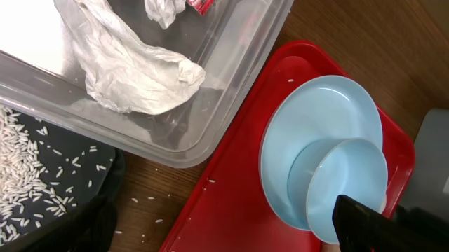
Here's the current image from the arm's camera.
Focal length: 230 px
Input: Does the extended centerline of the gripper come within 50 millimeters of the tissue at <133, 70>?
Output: No.
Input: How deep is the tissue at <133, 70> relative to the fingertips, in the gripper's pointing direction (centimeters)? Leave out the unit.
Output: 11
